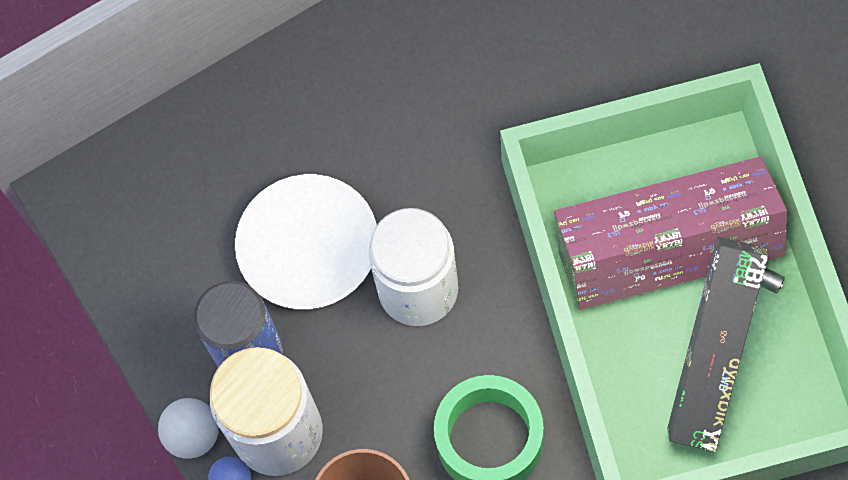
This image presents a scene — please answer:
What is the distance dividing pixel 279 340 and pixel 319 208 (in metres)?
0.148

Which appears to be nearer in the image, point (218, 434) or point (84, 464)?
point (218, 434)

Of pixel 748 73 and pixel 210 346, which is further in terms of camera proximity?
pixel 748 73

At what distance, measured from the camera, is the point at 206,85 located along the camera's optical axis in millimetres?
1802

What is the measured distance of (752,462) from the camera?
5.101 feet

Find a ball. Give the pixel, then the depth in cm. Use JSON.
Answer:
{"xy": [188, 428], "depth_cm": 161.7}

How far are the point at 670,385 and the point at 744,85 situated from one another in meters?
0.300

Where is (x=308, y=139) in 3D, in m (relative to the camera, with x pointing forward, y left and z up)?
(1.774, 0.117, 0.102)

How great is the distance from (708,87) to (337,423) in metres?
0.481

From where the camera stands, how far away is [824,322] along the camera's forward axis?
1.645 metres

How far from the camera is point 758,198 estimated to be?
5.348ft

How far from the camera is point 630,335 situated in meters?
1.678

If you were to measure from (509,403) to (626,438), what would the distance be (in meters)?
0.114

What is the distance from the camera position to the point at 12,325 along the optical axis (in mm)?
2431

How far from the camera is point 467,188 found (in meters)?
1.745

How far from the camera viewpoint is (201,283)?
1.726 m

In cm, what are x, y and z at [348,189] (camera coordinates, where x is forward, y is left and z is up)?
(172.4, 7.4, 5.0)
